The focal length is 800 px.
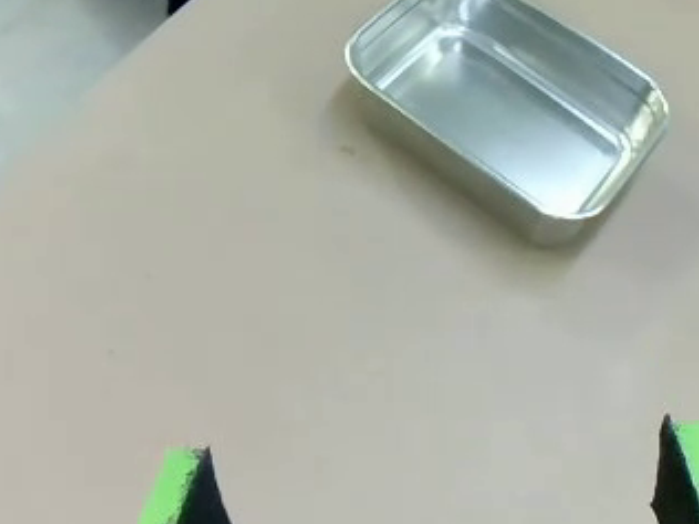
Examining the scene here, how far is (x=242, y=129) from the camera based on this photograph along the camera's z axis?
1.677 feet

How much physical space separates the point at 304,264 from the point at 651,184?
23.2cm

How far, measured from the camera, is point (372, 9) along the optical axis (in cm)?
55.7

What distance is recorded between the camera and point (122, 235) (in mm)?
478

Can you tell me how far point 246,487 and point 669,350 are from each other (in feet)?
0.841

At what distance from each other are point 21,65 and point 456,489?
5.170ft

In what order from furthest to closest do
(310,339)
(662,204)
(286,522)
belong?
(662,204) > (310,339) > (286,522)

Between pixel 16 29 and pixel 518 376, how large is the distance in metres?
1.641

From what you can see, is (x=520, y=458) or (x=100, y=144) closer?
(x=520, y=458)

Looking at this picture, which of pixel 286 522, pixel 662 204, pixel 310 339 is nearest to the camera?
pixel 286 522

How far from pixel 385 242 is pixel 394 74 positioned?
127 millimetres

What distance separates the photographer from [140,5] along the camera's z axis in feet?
5.651

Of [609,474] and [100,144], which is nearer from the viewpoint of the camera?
[609,474]

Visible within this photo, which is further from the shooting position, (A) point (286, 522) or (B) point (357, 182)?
(B) point (357, 182)

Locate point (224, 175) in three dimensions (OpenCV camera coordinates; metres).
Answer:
(-0.079, -0.053, 0.496)

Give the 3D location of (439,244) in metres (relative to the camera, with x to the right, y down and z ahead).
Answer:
(0.053, -0.010, 0.478)

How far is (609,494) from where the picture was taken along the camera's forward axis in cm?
41.4

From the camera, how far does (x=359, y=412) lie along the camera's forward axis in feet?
1.426

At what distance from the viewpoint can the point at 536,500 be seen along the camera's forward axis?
1.356ft

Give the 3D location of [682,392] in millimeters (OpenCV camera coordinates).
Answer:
(194, 79, 439)

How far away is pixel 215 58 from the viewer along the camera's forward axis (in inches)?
21.05

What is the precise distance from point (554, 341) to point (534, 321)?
1.7 centimetres

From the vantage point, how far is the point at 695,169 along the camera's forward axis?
505 millimetres
